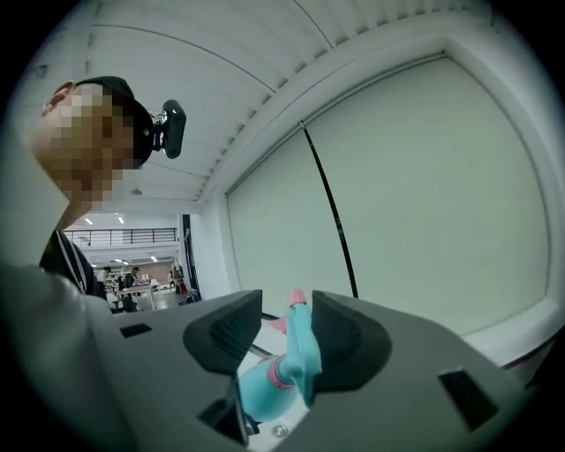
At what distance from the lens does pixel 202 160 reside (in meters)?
1.721

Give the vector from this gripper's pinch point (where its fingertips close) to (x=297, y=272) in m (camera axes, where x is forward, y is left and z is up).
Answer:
(1.198, -0.119, -0.415)

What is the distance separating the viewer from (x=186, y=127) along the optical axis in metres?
1.121

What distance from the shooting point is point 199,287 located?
335.6 cm

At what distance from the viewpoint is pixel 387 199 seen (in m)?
0.774

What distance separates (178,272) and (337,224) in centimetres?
809.6

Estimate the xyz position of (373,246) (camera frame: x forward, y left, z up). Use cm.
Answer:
(84.4, -62.5, -14.6)

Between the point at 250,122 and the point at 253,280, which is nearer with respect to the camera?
the point at 250,122

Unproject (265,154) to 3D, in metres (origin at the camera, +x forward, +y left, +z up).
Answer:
(1.540, 0.259, 0.905)

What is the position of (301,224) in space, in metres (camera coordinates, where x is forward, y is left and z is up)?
(1.259, -0.148, 0.015)

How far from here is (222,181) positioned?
1.977m

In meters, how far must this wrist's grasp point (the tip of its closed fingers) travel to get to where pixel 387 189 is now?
1.017

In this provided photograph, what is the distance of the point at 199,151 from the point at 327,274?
7.251ft

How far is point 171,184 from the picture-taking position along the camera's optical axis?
1.948m

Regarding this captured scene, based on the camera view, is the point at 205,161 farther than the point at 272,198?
Yes

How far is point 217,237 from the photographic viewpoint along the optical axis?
7.027ft

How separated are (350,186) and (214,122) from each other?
1635 mm

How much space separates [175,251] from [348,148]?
8.686m

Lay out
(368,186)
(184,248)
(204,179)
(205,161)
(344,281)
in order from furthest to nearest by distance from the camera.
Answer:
1. (184,248)
2. (204,179)
3. (205,161)
4. (344,281)
5. (368,186)

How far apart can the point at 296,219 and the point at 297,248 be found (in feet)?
0.945

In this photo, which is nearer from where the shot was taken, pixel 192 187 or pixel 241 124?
pixel 241 124

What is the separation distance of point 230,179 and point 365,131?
1876 mm

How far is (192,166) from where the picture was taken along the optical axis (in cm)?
176.1

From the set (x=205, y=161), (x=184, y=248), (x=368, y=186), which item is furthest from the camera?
(x=184, y=248)

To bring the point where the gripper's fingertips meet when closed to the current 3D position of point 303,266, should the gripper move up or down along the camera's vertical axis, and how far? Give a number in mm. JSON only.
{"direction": "down", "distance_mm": 335}

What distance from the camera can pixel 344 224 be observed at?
991mm

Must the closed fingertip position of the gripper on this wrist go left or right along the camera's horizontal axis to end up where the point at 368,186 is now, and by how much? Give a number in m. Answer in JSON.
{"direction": "right", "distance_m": 0.607}
